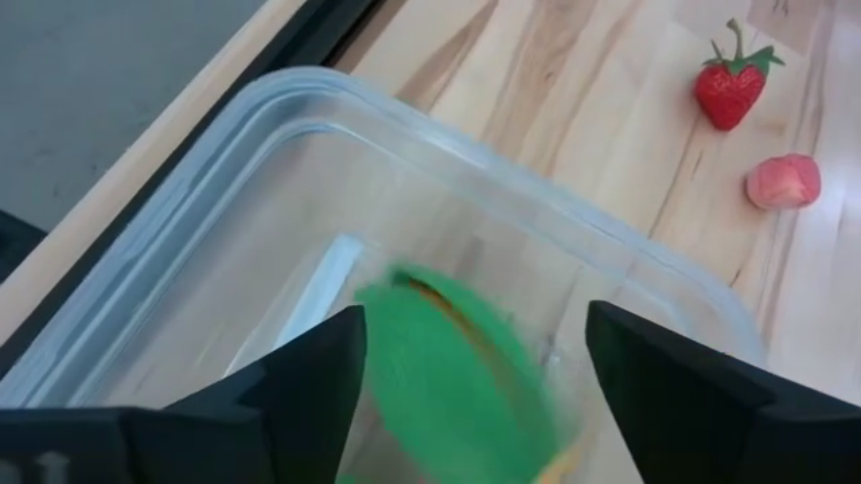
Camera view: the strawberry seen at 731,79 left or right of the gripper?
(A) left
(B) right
B
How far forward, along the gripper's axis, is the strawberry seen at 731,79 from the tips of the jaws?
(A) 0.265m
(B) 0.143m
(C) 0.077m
B
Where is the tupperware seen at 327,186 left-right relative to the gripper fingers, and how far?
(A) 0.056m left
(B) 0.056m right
A
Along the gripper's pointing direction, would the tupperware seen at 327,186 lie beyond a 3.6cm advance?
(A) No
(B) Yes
B
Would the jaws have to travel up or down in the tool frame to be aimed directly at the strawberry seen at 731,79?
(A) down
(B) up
B
